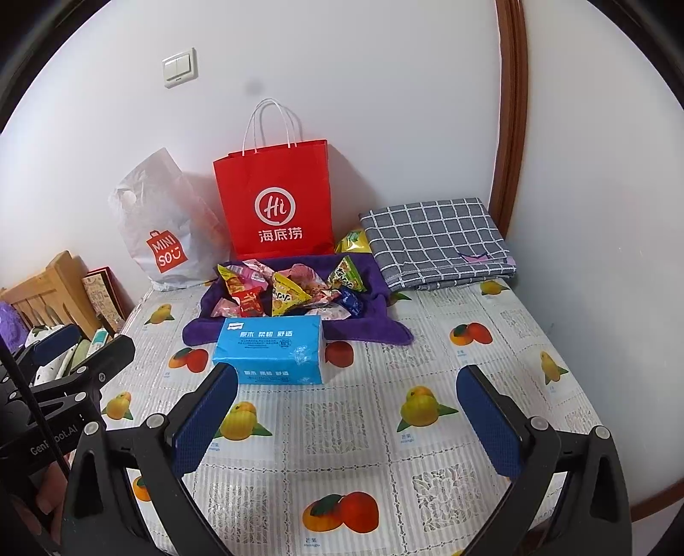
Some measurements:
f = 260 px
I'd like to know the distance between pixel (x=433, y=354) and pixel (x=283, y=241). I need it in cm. 37.6 centimeters.
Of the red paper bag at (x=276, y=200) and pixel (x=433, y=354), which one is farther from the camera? The red paper bag at (x=276, y=200).
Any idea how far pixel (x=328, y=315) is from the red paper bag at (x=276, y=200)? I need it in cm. 25.1 centimeters.
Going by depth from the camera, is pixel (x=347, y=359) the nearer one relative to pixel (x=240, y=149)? Yes.
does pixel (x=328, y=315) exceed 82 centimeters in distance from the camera No.
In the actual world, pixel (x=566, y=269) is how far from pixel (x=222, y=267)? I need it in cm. 72.5 centimeters.
